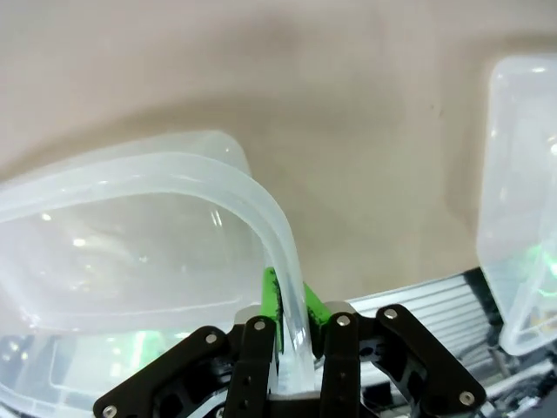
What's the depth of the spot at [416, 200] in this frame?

approximately 21.0 cm

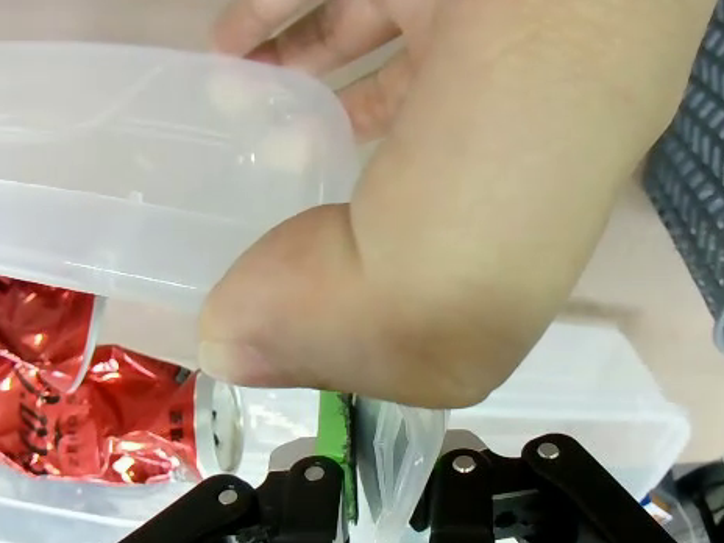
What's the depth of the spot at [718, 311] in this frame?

approximately 22.6 cm

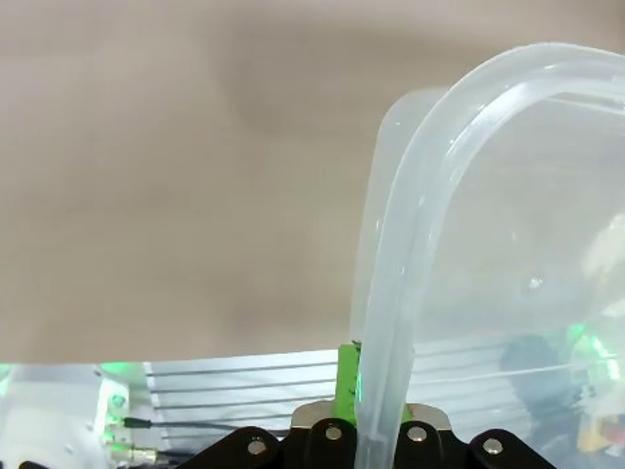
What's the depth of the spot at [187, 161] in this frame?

approximately 31.9 cm

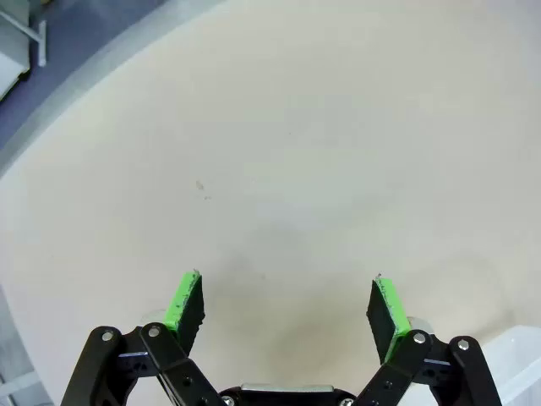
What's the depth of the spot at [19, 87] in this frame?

approximately 128.6 cm

